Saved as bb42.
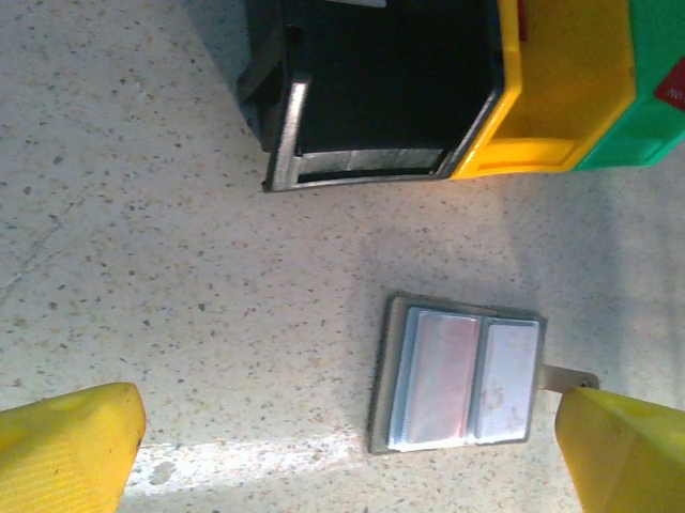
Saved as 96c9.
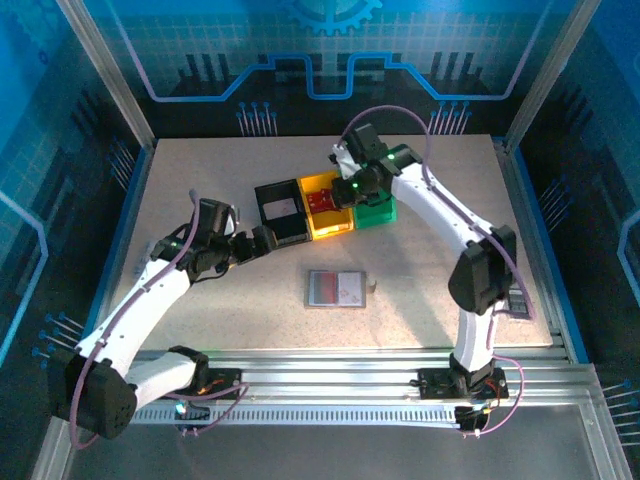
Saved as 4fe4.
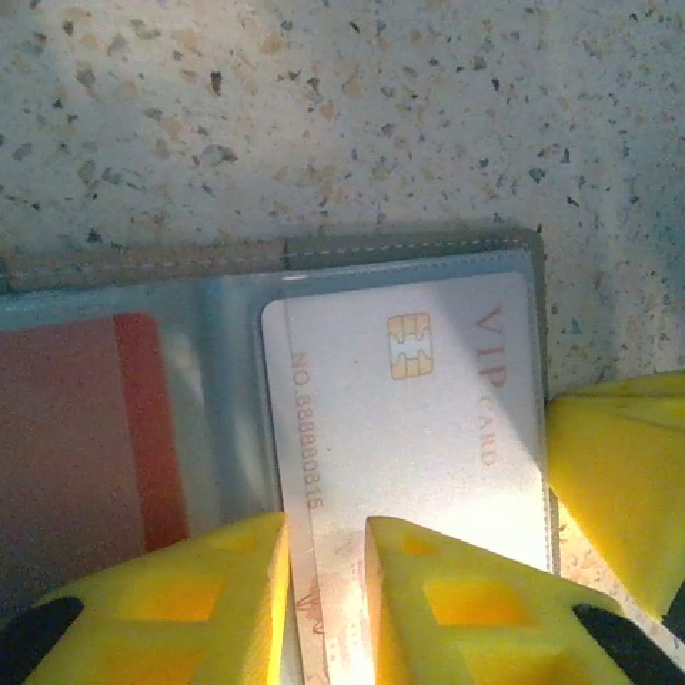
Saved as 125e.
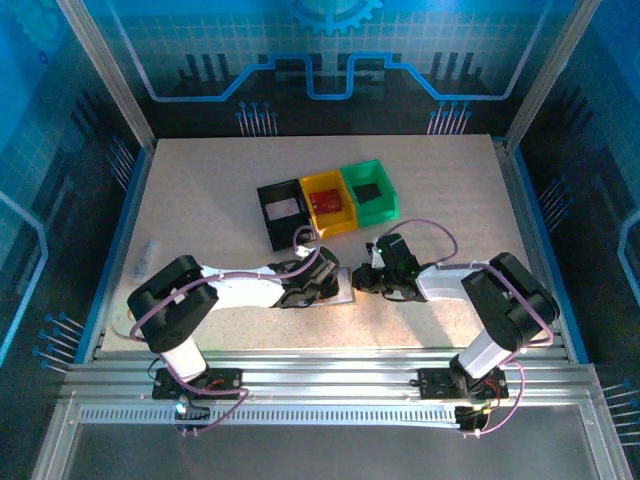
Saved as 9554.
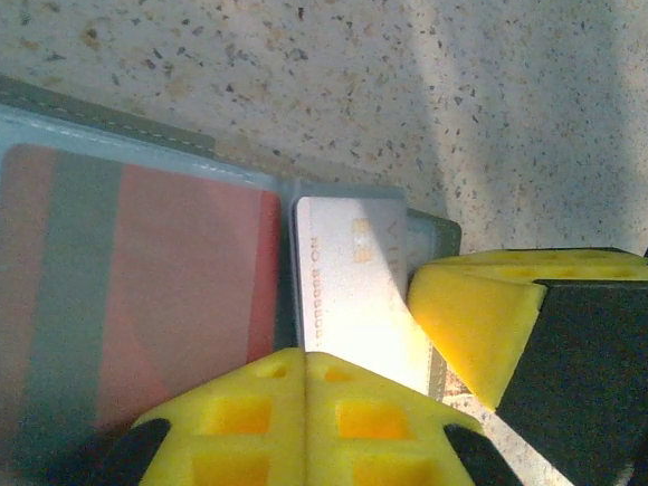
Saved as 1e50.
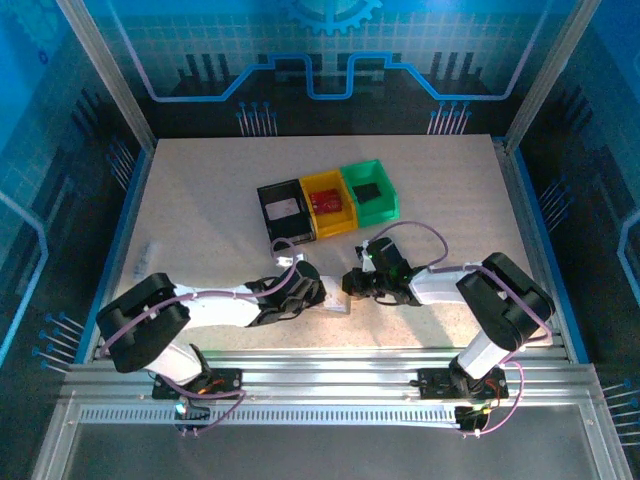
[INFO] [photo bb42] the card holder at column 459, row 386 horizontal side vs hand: right
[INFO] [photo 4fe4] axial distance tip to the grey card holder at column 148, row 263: 1.7cm
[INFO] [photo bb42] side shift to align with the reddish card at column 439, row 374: right: 6.2cm
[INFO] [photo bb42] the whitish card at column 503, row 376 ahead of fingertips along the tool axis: 17.4cm
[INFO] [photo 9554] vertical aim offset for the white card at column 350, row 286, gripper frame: up: 0.4cm
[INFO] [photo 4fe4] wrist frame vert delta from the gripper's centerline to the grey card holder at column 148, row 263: up: 4.3cm
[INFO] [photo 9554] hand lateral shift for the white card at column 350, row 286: right: 1.2cm
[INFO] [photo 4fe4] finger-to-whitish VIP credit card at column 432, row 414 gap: 3.2cm
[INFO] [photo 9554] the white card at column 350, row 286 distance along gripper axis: 2.8cm
